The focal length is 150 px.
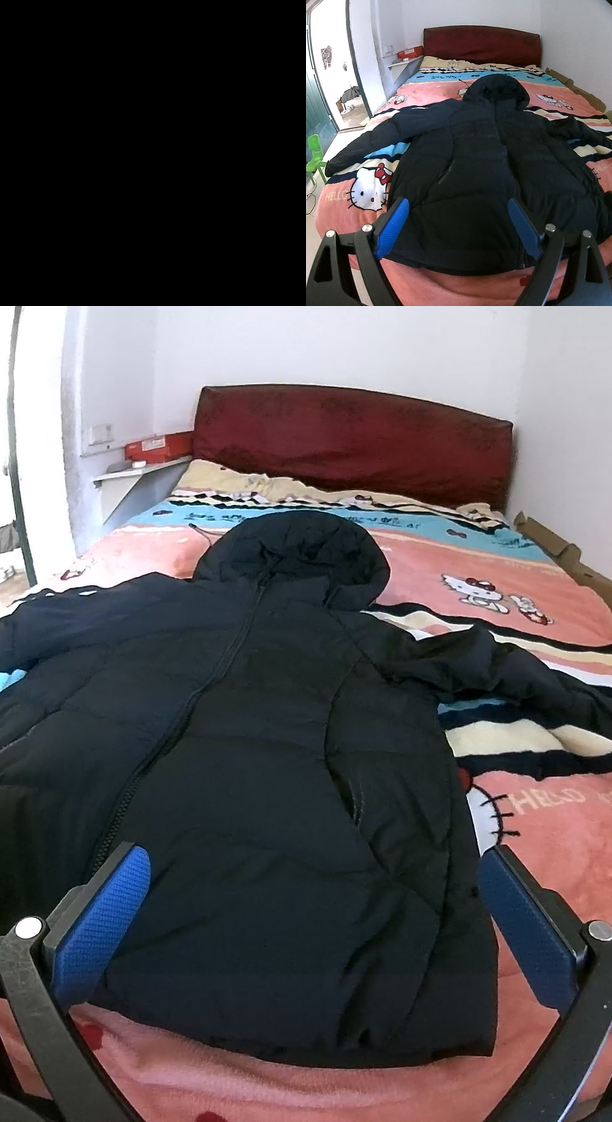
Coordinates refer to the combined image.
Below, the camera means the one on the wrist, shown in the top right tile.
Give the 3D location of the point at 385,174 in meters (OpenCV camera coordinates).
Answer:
(-0.189, 0.055, 0.336)

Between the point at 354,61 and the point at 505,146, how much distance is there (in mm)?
1528

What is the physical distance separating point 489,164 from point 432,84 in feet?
2.969

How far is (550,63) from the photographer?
121.0 cm

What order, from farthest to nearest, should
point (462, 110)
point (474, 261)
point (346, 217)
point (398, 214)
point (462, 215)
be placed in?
point (462, 110) > point (346, 217) > point (462, 215) > point (474, 261) > point (398, 214)

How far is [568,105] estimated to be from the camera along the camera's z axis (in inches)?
29.07

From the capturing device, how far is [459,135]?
42.4 cm

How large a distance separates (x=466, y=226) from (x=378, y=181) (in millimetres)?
248

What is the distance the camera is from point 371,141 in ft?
1.375

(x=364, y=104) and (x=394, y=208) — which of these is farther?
(x=364, y=104)

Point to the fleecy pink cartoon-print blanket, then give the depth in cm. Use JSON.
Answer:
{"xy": [343, 212], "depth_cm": 25.9}

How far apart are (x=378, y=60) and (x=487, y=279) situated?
1.577 metres

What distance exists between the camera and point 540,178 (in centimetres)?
25.8

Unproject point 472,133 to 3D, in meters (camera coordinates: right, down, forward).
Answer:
(0.041, -0.059, 0.430)

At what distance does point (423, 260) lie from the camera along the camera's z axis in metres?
0.157

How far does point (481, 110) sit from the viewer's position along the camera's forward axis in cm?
53.7

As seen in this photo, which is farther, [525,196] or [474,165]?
[474,165]

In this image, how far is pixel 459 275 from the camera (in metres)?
0.164
